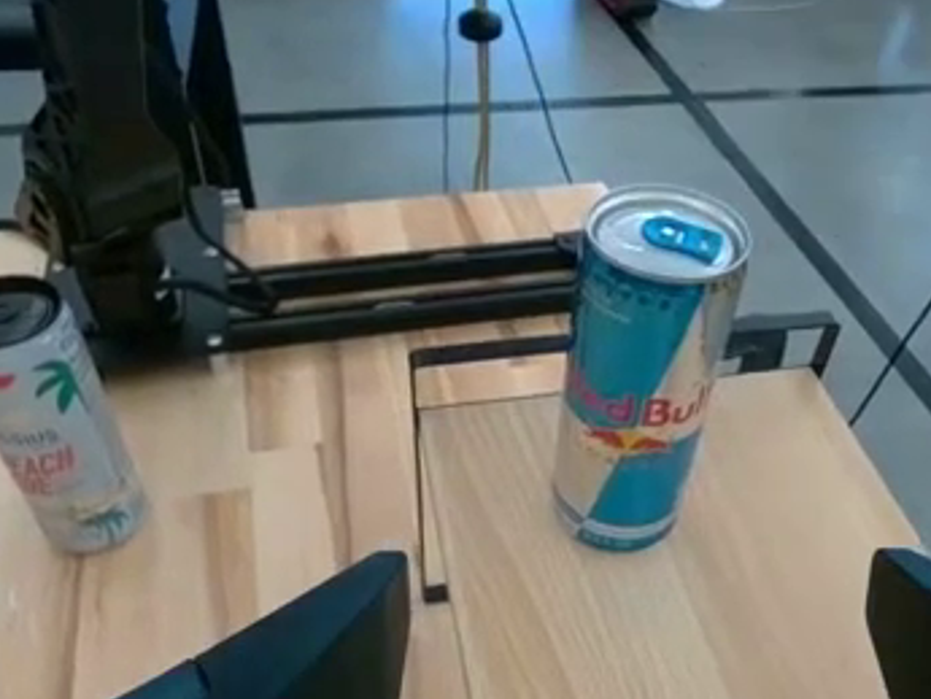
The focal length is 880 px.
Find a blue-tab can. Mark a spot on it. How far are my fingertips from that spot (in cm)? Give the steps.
Where the fingertips would meet: at (651, 582), depth ~ 10.9 cm
Blue-tab can: at (667, 238), depth ~ 27.3 cm
Forward = object depth - fingertip depth = 27.3 - 10.9 = 16.4 cm
Right of the fingertips ~ 2.1 cm
Down from the fingertips ~ -7.8 cm
Distance = sqrt(forward**2 + right**2 + down**2) = sqrt(16.4**2 + 2.1**2 + (-7.8)**2) = 18.3 cm
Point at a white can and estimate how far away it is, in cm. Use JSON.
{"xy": [14, 346], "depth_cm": 39.5}
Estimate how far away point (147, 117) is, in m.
0.49
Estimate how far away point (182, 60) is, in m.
0.92
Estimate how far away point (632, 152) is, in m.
2.59
